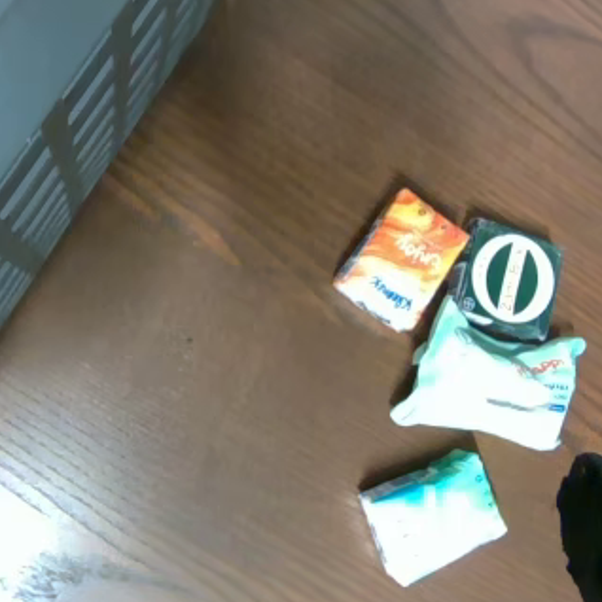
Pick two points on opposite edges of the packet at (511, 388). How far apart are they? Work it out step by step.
Actual size ≈ 10.0 cm
Endpoints: (415, 358), (569, 406)
Apparent size = √((569 - 415)² + (406 - 358)²) = 161 px
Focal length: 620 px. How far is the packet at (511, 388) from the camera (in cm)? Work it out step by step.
Distance = focal length · actual size / apparent size = 620 · 10.0 / 161 = 38.5 cm
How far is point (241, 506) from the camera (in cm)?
36.6
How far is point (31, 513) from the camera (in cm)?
34.6
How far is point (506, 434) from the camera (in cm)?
36.7
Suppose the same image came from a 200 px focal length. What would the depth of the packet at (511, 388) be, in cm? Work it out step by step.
Distance = focal length · actual size / apparent size = 200 · 10.0 / 161 = 12.4 cm
